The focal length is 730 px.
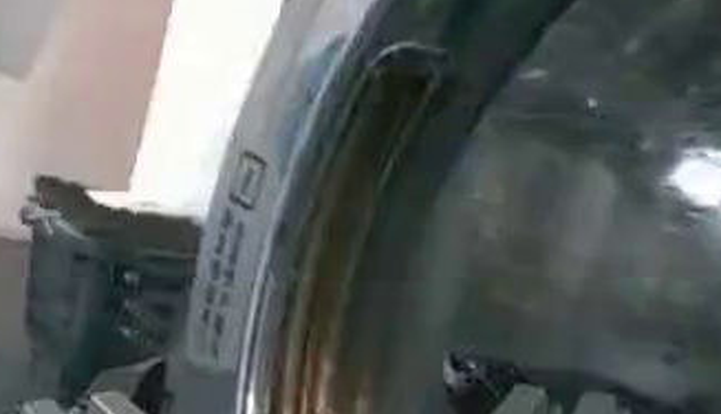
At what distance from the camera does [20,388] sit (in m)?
1.49

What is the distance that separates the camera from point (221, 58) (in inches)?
75.83

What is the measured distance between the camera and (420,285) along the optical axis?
0.32 m

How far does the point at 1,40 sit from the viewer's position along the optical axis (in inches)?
54.47
